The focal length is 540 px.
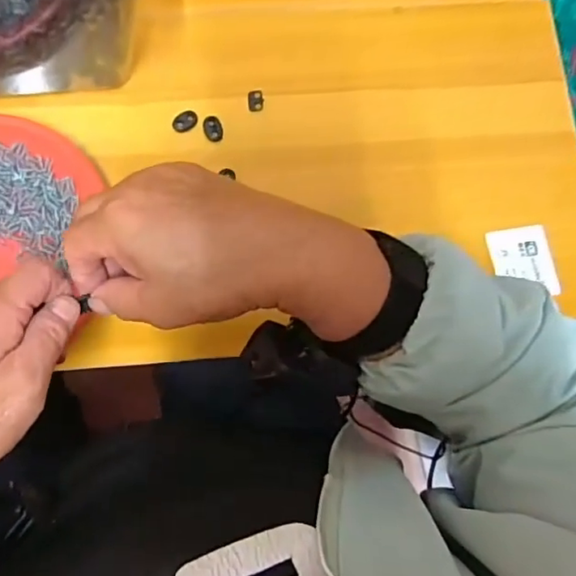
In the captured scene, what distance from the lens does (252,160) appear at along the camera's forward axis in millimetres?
459

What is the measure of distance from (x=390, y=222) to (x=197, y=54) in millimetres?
216

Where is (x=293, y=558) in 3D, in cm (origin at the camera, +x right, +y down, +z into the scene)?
(-0.1, 10.8, 21.6)

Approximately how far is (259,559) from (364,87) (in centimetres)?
39.3

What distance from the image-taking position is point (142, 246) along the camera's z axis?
0.764 feet

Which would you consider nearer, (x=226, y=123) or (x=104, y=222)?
(x=104, y=222)

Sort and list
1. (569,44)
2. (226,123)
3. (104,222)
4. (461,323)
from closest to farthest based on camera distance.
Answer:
(104,222), (461,323), (226,123), (569,44)

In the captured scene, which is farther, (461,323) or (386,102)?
(386,102)

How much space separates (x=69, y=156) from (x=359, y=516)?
32.9 cm

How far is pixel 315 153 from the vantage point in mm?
471

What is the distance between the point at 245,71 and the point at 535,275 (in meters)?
0.291

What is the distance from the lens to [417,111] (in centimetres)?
48.8

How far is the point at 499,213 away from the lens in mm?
501

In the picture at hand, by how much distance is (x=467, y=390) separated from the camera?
0.943 ft

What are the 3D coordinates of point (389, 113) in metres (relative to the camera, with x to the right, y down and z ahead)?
(0.074, -0.144, 0.484)

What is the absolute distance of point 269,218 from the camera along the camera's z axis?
253mm

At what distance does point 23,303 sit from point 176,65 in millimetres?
286

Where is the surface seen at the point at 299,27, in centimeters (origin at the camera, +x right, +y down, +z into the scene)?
(0.1, -22.6, 49.3)

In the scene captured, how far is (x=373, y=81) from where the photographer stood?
48.8cm

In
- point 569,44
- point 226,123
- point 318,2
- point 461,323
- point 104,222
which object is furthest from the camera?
point 569,44

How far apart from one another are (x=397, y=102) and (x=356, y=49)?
60 mm

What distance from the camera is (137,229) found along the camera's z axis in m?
0.234

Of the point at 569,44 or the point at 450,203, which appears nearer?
the point at 450,203
